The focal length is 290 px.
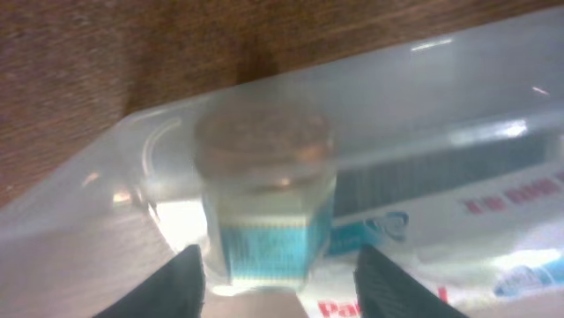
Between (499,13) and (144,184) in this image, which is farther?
(144,184)

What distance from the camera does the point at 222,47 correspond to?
0.095 m

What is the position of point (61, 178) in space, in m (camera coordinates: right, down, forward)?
(-0.095, 0.008, 0.121)

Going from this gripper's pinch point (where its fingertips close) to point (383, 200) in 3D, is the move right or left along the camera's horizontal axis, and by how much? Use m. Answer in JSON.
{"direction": "right", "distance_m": 0.046}

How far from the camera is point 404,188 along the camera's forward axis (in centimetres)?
12.5

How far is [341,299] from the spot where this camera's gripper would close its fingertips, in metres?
0.033

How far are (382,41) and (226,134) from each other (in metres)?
0.064

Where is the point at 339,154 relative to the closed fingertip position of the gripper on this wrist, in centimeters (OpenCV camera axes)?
(2.4, -3.6, 2.1)

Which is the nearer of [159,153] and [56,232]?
[159,153]

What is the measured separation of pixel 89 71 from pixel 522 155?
0.170 m

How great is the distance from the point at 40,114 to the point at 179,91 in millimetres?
55

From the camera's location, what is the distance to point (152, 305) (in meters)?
0.061

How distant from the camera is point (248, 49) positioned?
0.314 feet

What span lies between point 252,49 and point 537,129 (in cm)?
11.5

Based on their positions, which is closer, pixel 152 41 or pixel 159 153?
pixel 152 41

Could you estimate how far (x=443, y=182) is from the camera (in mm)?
124

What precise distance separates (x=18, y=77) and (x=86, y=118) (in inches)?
0.95

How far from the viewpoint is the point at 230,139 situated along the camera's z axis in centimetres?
11.2

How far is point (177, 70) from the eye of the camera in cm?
9.9

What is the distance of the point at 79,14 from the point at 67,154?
2.20 inches

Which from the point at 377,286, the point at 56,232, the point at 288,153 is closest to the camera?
the point at 377,286

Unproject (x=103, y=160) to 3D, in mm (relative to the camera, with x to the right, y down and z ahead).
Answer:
(-74, 0, 117)

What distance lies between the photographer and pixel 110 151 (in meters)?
0.115

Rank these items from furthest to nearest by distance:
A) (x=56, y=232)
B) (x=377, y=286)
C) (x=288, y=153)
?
1. (x=56, y=232)
2. (x=288, y=153)
3. (x=377, y=286)

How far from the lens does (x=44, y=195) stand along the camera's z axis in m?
0.126

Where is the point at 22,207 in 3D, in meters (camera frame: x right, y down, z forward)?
(-0.118, 0.021, 0.129)

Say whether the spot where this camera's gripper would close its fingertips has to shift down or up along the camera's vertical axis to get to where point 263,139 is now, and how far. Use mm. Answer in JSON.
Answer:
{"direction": "up", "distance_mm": 42}
